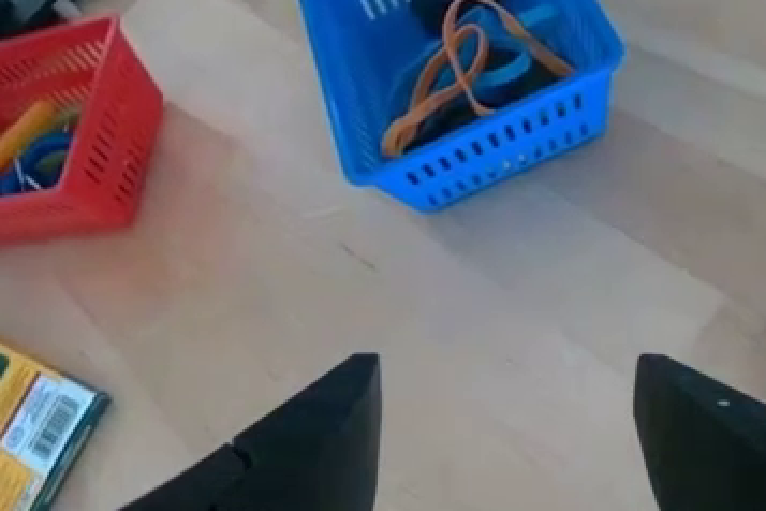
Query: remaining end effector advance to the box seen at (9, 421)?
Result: Around 0.193 m
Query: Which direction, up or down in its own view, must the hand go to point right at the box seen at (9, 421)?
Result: Down
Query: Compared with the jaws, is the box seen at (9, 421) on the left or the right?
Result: Left
